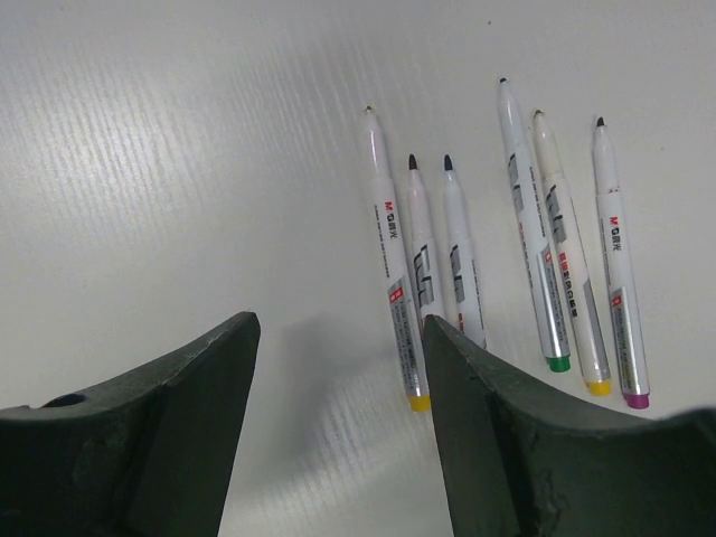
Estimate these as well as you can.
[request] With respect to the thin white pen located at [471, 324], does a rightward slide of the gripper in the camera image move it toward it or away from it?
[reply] toward it
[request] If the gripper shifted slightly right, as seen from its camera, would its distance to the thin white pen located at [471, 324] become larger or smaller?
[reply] smaller
